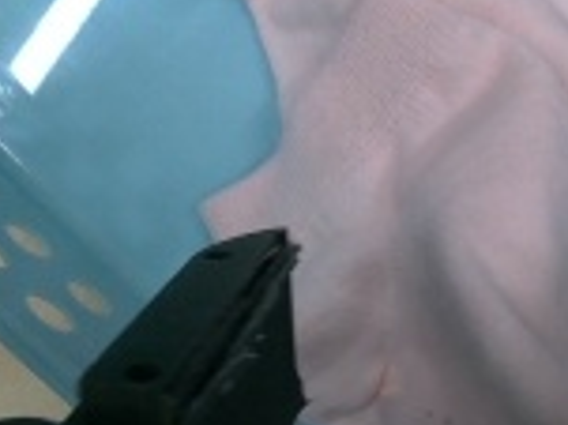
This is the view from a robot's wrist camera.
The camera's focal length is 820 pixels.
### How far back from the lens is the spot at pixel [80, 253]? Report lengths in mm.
About 175 mm

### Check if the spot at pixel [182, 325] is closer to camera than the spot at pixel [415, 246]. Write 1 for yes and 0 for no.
1

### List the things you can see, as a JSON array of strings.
["pink cloth", "blue plastic container with holes", "black gripper"]

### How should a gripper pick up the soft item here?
Pinch a fold of the fabric gently and lift it slowly so that it doesn't snag or slip.

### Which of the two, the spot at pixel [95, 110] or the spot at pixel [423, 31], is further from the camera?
The spot at pixel [95, 110]

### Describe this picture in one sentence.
A black gripper reaches towards a crumpled pale pink cloth lying in a shiny blue plastic container with oval holes.

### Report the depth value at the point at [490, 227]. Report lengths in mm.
About 134 mm

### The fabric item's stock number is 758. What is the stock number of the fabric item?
It is 758.

